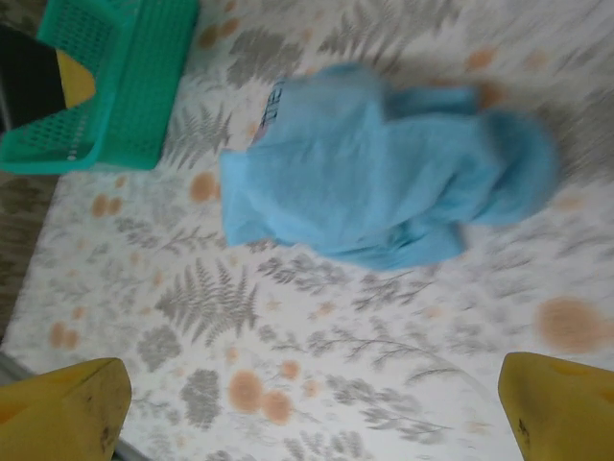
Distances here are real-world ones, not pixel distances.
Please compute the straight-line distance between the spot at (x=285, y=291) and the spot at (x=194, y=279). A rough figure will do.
Roughly 131 mm
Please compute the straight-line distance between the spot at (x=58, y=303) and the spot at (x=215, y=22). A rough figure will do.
Roughly 490 mm
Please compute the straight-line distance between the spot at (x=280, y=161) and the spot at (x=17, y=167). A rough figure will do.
Roughly 458 mm
